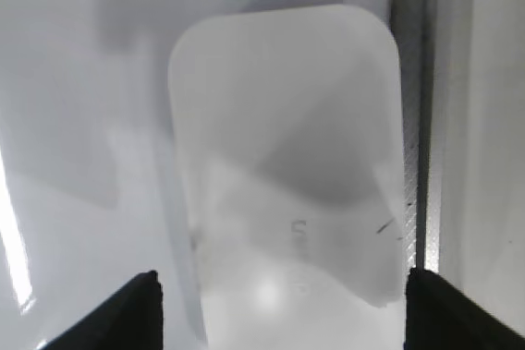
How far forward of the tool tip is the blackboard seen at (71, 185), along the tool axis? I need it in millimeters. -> 49 millimeters.
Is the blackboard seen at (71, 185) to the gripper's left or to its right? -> Left.
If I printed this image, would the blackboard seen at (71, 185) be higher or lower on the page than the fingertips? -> Higher.
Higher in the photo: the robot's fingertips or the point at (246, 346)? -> The robot's fingertips.
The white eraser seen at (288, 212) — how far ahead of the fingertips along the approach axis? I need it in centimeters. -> 1.3 centimeters.
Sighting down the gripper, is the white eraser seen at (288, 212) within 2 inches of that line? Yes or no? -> Yes.
